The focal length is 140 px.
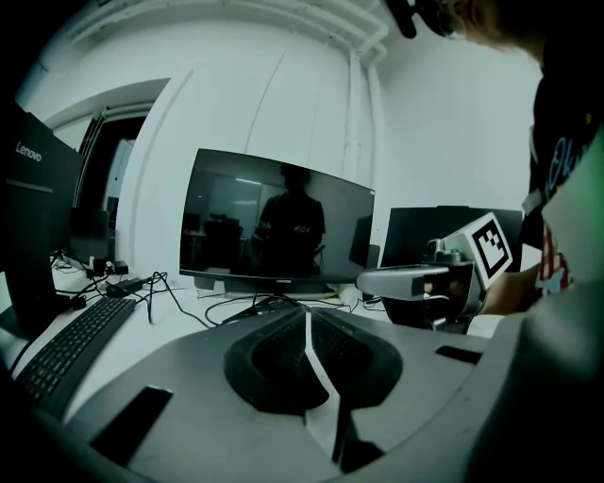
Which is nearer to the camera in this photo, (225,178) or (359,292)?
(225,178)

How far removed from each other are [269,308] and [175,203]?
570 millimetres

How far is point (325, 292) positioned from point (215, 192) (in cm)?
54.5

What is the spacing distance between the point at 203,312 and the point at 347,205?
56.7 centimetres

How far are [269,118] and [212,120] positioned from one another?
10.84 inches

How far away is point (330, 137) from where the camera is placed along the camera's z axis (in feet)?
2.280

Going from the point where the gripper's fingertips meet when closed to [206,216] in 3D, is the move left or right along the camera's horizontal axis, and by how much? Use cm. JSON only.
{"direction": "left", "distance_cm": 27.7}

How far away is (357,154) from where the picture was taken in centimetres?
67.2

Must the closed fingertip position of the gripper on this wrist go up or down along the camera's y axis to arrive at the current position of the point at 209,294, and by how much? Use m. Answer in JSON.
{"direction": "down", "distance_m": 0.138}

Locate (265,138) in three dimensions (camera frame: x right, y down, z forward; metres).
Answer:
(-0.188, -0.486, 0.578)

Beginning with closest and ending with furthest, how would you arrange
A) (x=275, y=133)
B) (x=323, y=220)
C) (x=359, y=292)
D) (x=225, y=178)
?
(x=225, y=178) < (x=323, y=220) < (x=359, y=292) < (x=275, y=133)

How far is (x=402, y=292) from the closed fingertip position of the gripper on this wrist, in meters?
0.086

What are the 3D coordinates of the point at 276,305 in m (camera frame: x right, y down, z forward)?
(-0.091, 0.202, 0.416)

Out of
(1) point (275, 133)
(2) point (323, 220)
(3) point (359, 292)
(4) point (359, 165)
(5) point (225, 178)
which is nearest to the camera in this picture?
(5) point (225, 178)

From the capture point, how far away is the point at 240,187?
1.191 ft

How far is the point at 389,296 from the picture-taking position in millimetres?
124

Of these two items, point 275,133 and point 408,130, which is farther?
point 408,130

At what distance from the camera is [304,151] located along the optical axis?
2.131 feet

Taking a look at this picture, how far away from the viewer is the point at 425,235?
46.4 cm

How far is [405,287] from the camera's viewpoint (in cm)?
11.7

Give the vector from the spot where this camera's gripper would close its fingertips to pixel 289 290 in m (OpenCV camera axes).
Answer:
(-0.070, 0.140, 0.424)

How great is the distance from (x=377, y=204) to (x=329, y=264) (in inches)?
20.14

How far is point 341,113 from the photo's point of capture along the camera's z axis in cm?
71.2

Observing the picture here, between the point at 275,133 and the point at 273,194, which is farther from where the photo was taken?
the point at 275,133

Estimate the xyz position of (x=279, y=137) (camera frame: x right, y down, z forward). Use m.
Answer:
(-0.124, -0.504, 0.601)

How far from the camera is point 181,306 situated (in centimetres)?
32.5

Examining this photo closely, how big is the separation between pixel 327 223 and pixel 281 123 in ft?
1.933
